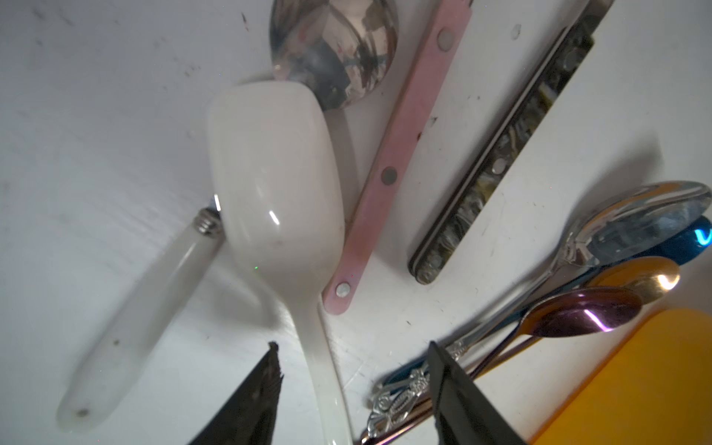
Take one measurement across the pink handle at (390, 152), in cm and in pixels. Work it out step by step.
Physical span ≈ 1.2 cm
Opposite edges: (379, 148), (409, 160)
Apparent span = √((409 − 379)² + (160 − 148)²) = 32 px
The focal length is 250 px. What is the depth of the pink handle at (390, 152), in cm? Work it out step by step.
Distance = focal length × physical span ÷ apparent span = 250 × 1.2 ÷ 32 = 9.4 cm
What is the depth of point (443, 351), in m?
0.088
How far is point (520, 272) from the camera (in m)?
0.140
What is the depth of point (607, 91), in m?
0.121
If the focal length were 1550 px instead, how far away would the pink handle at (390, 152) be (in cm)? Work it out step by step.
Distance = focal length × physical span ÷ apparent span = 1550 × 1.2 ÷ 32 = 58.1 cm
